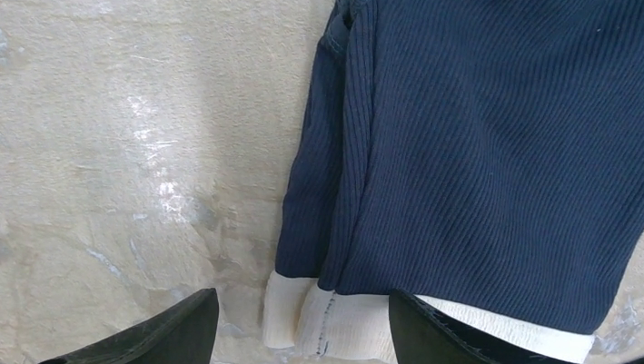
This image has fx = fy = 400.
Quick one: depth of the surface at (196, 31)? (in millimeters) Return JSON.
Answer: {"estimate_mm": 133}
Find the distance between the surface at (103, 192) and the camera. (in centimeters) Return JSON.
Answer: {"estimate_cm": 14.4}
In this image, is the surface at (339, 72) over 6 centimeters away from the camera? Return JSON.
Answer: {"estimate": true}
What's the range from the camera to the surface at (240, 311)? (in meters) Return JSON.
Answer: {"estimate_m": 0.165}
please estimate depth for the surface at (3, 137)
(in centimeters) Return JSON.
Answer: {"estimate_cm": 13.5}
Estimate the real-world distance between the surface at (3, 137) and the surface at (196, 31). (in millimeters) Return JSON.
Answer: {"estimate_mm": 79}
